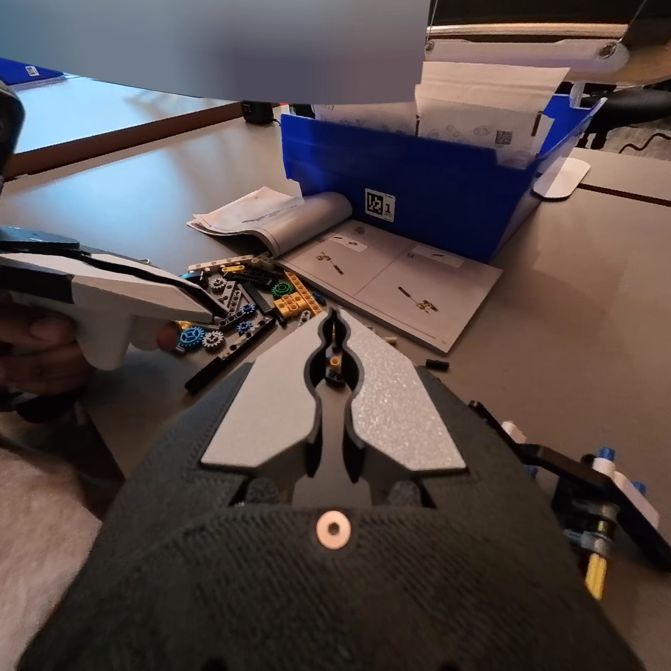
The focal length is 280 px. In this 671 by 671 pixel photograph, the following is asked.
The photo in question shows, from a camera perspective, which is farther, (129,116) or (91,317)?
(129,116)

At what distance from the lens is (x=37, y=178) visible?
1.679ft

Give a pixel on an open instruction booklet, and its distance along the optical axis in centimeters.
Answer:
(381, 283), 26.8 centimeters

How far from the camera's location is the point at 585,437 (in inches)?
6.73

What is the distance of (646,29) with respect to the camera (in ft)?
0.81

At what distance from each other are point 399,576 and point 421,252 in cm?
29.7

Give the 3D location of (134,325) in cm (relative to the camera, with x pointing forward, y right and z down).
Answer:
(16.0, -11.4, -0.6)

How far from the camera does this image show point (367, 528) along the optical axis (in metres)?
0.05

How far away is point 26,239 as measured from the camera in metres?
0.17

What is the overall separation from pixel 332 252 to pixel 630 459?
0.899 ft

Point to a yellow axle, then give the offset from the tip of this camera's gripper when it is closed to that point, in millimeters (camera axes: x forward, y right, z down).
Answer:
[596, 577], offset (-43, 102, 109)

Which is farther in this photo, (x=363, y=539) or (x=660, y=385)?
(x=660, y=385)

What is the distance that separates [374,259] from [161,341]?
0.679 ft

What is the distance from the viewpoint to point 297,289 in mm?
265

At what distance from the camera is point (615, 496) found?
124 millimetres

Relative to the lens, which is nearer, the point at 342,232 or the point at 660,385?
the point at 660,385

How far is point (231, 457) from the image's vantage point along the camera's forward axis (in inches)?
2.59

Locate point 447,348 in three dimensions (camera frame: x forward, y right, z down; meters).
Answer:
(0.215, 0.085, 0.010)

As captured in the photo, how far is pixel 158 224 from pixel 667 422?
1.733ft
